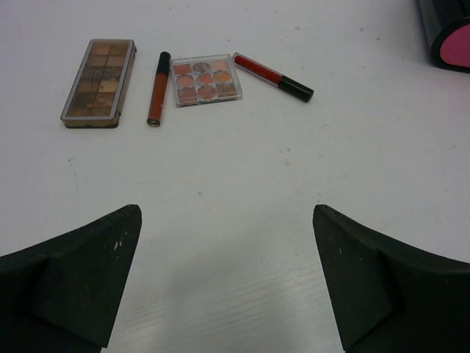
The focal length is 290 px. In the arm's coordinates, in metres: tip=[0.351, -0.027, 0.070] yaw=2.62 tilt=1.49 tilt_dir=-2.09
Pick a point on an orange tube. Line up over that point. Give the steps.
Orange tube: at (157, 89)
Where the gripper would land: (226, 262)
Error right in the picture ≈ -0.076 m
Error up in the picture ≈ 0.174 m
Picture right, in the arm's axes = (cos(yaw), sin(yaw)) = (cos(2.62), sin(2.62)) = (-0.867, 0.498)
Picture up, in the arm's axes = (-sin(yaw), cos(yaw)) = (-0.498, -0.867)
Move = error right * picture right + error up * picture up = -0.076 * (-0.867, 0.498) + 0.174 * (-0.498, -0.867) = (-0.021, -0.189) m
Target = tip + move = (0.351, -0.027) + (-0.021, -0.189) = (0.330, -0.216) m
Distance to move = sqrt((-0.021)^2 + (-0.189)^2) = 0.190 m
Already lined up (within 0.02 m)? 0.190 >= 0.02, so no
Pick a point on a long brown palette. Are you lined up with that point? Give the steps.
Long brown palette: at (98, 82)
Where the gripper would land: (226, 262)
Error right in the picture ≈ -0.141 m
Error up in the picture ≈ 0.185 m
Picture right, in the arm's axes = (cos(yaw), sin(yaw)) = (cos(2.62), sin(2.62)) = (-0.867, 0.498)
Picture up, in the arm's axes = (-sin(yaw), cos(yaw)) = (-0.498, -0.867)
Move = error right * picture right + error up * picture up = -0.141 * (-0.867, 0.498) + 0.185 * (-0.498, -0.867) = (0.030, -0.231) m
Target = tip + move = (0.351, -0.027) + (0.030, -0.231) = (0.381, -0.258) m
Distance to move = sqrt(0.030^2 + (-0.231)^2) = 0.233 m
Lined up (within 0.02 m)? 0.233 >= 0.02, so no
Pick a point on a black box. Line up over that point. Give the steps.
Black box: at (447, 32)
Where the gripper would land: (226, 262)
Error right in the picture ≈ 0.239 m
Error up in the picture ≈ 0.241 m
Picture right, in the arm's axes = (cos(yaw), sin(yaw)) = (cos(2.62), sin(2.62)) = (-0.867, 0.498)
Picture up, in the arm's axes = (-sin(yaw), cos(yaw)) = (-0.498, -0.867)
Move = error right * picture right + error up * picture up = 0.239 * (-0.867, 0.498) + 0.241 * (-0.498, -0.867) = (-0.327, -0.090) m
Target = tip + move = (0.351, -0.027) + (-0.327, -0.090) = (0.024, -0.117) m
Distance to move = sqrt((-0.327)^2 + (-0.090)^2) = 0.339 m
Already lined up (within 0.02 m)? 0.339 >= 0.02, so no
